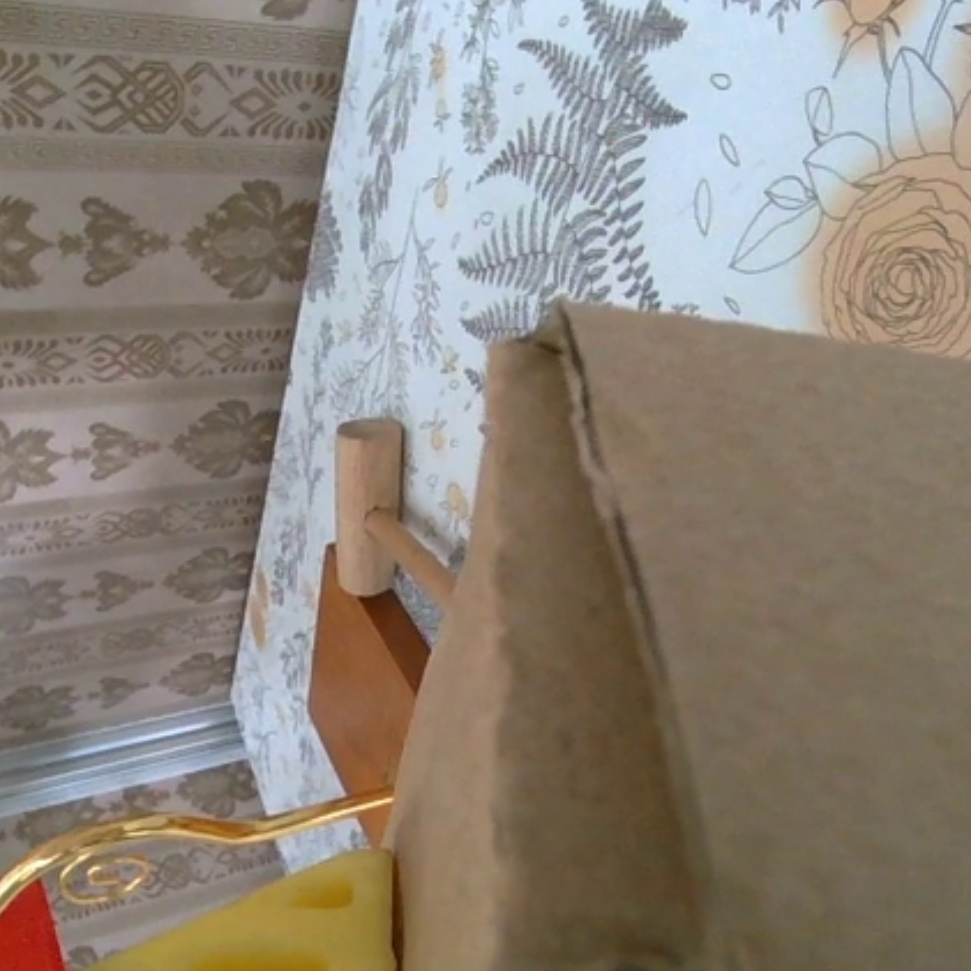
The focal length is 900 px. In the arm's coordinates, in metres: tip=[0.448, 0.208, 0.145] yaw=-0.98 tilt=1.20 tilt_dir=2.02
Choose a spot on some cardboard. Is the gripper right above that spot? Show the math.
Cardboard: at (766, 741)
Spot straight below the gripper: right of the picture
Offset right in the picture ≈ 0.039 m (measured in the arm's xy plane; from this camera angle, the point appears left of the landing spot)
Offset up in the picture ≈ 0.037 m
Picture right, in the arm's axes = (cos(yaw), sin(yaw)) = (cos(-0.98), sin(-0.98)) = (0.557, -0.830)
Picture up, in the arm's axes = (-sin(yaw), cos(yaw)) = (0.830, 0.557)
Move = offset right * picture right + offset up * picture up = 0.039 * (0.557, -0.830) + 0.037 * (0.830, 0.557) = (0.052, -0.012) m
New position = tip + move = (0.448, 0.208) + (0.052, -0.012) = (0.500, 0.196) m
Length of the move = sqrt(0.052^2 + (-0.012)^2) = 0.053 m
Lined up (within 0.02 m)? 0.053 >= 0.02, so no
